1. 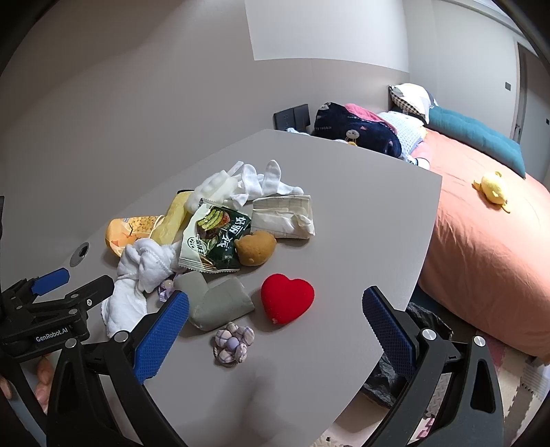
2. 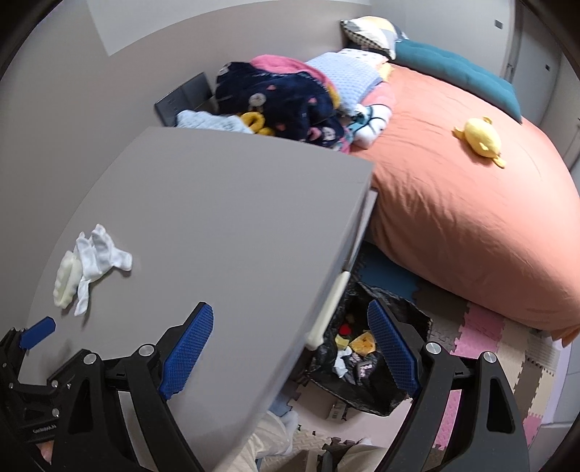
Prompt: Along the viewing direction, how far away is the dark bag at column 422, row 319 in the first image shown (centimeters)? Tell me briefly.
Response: 59.3 centimetres, roughly.

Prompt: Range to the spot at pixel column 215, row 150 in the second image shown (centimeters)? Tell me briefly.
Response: About 28.3 centimetres.

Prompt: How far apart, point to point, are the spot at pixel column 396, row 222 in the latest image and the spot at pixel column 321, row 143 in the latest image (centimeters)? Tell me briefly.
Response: 36.1 centimetres

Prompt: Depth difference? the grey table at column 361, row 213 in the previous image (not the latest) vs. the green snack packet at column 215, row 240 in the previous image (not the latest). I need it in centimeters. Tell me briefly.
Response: by 4.2 centimetres

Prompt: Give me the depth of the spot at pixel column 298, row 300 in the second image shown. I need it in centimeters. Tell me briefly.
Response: Maybe 17.6 centimetres.

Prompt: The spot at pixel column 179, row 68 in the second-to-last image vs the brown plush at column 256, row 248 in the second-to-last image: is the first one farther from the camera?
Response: Yep.

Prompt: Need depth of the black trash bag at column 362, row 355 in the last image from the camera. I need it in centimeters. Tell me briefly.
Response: Roughly 75.0 centimetres from the viewpoint.

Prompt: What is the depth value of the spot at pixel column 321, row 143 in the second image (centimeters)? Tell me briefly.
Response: Roughly 46.6 centimetres.

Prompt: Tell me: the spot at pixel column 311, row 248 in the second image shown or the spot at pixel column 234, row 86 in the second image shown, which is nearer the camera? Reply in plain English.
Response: The spot at pixel column 311, row 248 in the second image shown, I think.

